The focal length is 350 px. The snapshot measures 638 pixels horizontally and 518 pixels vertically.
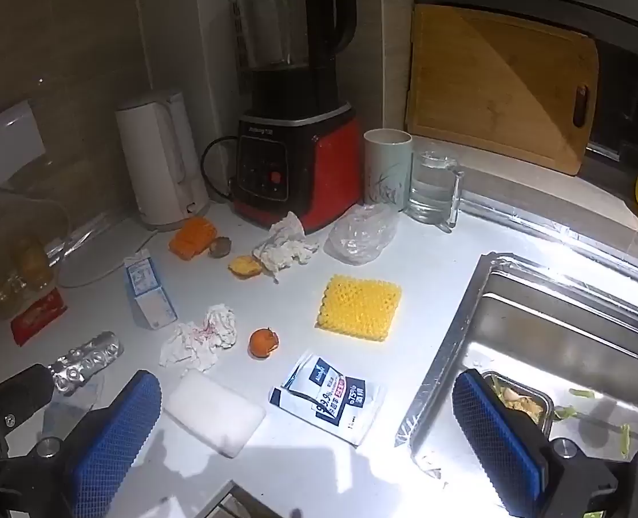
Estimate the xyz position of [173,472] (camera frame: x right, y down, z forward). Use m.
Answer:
(-0.144, 0.211, 0.282)

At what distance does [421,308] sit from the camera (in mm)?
451

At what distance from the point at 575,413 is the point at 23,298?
1.045 metres

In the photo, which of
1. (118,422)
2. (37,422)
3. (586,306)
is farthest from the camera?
(586,306)

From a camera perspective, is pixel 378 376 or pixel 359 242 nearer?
pixel 378 376

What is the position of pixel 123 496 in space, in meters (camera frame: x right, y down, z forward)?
(-0.195, 0.237, 0.253)

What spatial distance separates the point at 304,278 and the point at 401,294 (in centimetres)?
14.1

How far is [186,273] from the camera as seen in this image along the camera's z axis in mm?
531

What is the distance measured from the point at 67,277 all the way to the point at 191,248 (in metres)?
0.264

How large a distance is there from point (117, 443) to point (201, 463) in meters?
0.273

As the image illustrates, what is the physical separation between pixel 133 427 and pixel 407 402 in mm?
315

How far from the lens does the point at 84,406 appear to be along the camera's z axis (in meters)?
0.335

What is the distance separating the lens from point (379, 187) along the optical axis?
60.7cm

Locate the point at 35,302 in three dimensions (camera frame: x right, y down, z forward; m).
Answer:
(-0.509, 0.073, 0.481)

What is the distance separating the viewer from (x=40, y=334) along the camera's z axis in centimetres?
42.8

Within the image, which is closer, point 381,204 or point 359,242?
point 359,242

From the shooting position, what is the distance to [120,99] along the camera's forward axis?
1.973ft

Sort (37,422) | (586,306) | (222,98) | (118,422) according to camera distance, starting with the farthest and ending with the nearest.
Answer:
(222,98) → (586,306) → (37,422) → (118,422)

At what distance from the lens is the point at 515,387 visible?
0.546 m

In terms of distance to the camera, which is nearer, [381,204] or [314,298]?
[314,298]

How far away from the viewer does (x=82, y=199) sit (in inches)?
23.81

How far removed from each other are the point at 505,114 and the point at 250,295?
1.962 feet

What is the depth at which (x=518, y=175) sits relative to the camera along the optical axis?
568 millimetres
